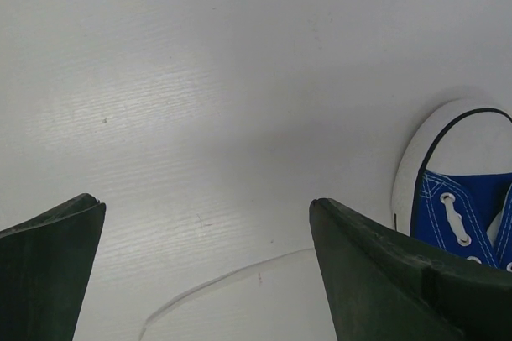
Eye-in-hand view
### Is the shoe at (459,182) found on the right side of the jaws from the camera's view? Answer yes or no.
yes

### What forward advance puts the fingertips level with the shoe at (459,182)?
Only counting the approach direction, the shoe at (459,182) is forward of the fingertip plane by 7.7 centimeters.

